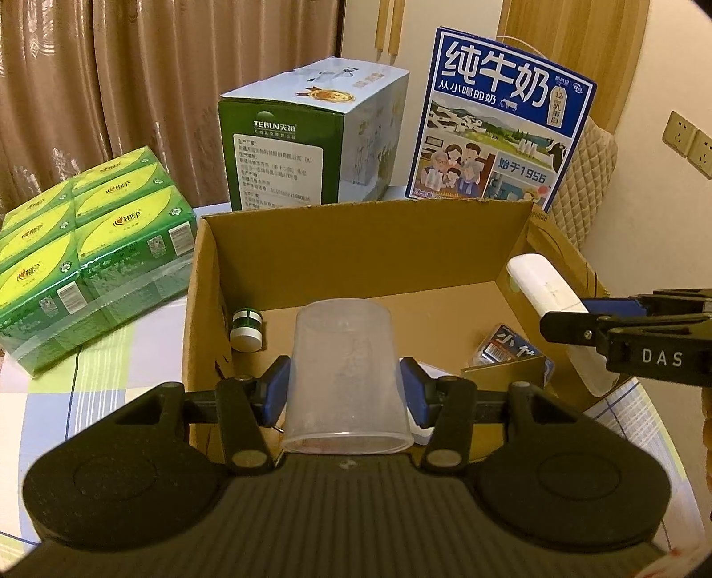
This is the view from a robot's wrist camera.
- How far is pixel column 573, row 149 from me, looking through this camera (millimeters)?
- 354 mm, roughly.
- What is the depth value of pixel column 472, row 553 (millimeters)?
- It's roughly 35 mm from the lens.
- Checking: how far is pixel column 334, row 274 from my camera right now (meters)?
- 0.321 m from the camera.
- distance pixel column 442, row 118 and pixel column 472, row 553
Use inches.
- Estimated: 18.6 in.
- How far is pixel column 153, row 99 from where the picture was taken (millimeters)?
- Approximately 878 mm.
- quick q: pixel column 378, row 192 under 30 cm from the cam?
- No.
